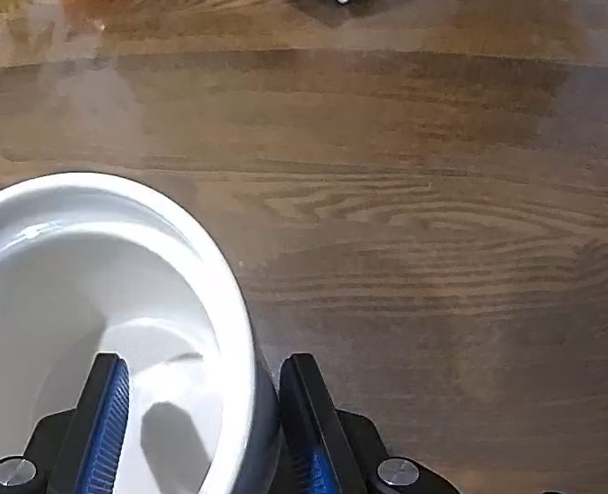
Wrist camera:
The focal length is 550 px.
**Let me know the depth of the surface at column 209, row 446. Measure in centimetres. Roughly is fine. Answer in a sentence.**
The distance from the camera to the surface at column 209, row 446 is 13 cm.

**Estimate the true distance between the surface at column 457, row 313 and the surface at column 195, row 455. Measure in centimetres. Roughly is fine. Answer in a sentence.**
The vector from the surface at column 457, row 313 to the surface at column 195, row 455 has a length of 10 cm.

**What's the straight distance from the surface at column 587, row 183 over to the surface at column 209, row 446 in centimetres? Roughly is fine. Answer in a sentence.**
The actual distance between the surface at column 587, row 183 and the surface at column 209, row 446 is close to 17 cm.

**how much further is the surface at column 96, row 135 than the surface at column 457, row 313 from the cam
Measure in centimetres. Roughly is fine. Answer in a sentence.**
Behind the surface at column 457, row 313, at a greater camera distance, sits the surface at column 96, row 135, by 6 cm.

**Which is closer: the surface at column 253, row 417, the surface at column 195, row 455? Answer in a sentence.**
Of the surface at column 253, row 417 and the surface at column 195, row 455, nearest the camera position is the surface at column 253, row 417.

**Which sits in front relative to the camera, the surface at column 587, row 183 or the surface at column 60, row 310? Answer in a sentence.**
Between the surface at column 587, row 183 and the surface at column 60, row 310, the lens is nearest to the surface at column 60, row 310.

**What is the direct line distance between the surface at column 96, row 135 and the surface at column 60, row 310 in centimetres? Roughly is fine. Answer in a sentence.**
Measured point to point, the surface at column 96, row 135 and the surface at column 60, row 310 are 14 cm apart.

